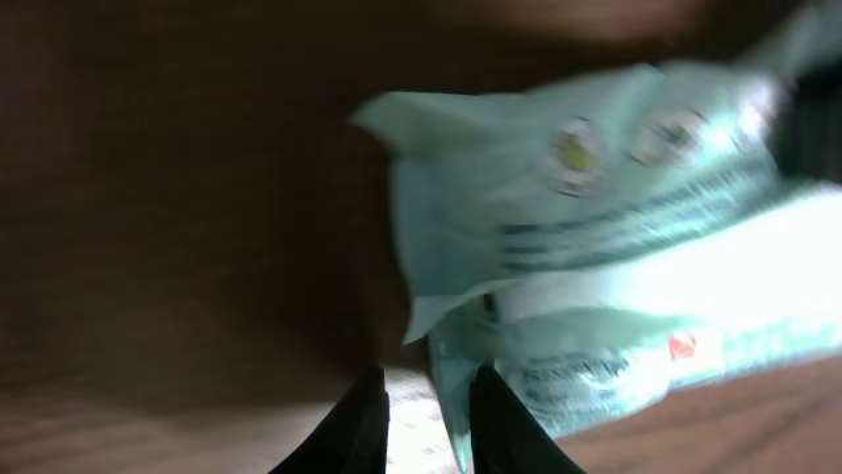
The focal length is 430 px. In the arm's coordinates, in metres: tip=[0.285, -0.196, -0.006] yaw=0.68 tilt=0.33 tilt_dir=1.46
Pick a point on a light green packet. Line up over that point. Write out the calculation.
Light green packet: pixel (571, 175)
Spot straight below the gripper: (414, 376)
Offset right in the picture ≈ 0.027 m
Offset up in the picture ≈ 0.048 m
Picture right, in the arm's axes = (cos(yaw), sin(yaw)) = (cos(0.68), sin(0.68)) = (0.778, 0.629)
Picture up, in the arm's axes = (-sin(yaw), cos(yaw)) = (-0.629, 0.778)
Move = offset right × picture right + offset up × picture up = 0.027 × (0.778, 0.629) + 0.048 × (-0.629, 0.778) = (-0.009, 0.054) m
Goal = tip + move = (0.285, -0.196) + (-0.009, 0.054) = (0.276, -0.142) m
Length of the move = √((-0.009)² + 0.054²) = 0.055 m
Lined up before moving (within 0.02 m)? 0.055 ≥ 0.02, so no
